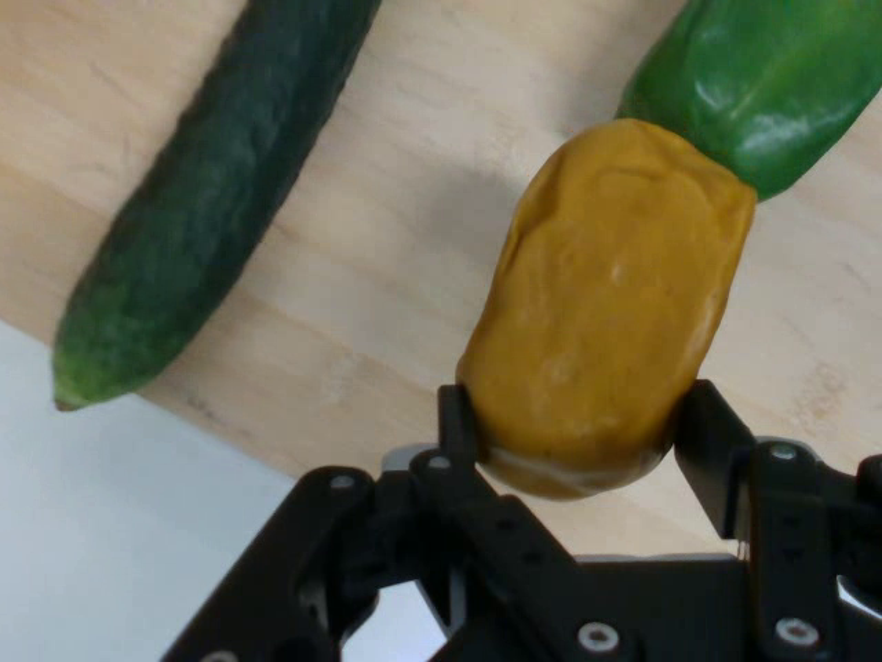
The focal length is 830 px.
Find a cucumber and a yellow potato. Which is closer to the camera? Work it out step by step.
Cucumber: at (179, 244), depth ≈ 23.8 cm
Yellow potato: at (604, 306), depth ≈ 17.1 cm
Depths: 17.1 < 23.8
Closer to the camera: yellow potato
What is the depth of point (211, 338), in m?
0.273
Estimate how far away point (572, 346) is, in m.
0.172
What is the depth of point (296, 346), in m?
0.275
